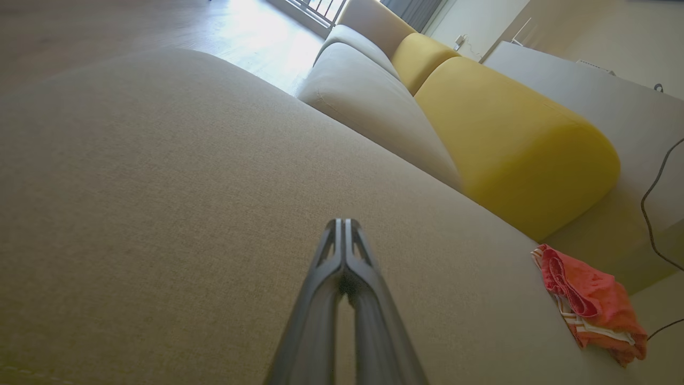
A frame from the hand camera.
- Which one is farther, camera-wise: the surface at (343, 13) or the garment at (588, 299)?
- the surface at (343, 13)
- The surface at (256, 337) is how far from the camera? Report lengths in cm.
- 17.1cm
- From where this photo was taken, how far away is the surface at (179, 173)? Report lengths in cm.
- 21.2cm
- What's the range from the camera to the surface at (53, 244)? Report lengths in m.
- 0.141m
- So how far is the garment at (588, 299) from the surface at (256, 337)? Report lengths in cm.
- 51.8cm
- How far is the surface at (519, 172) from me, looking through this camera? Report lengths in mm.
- 748mm
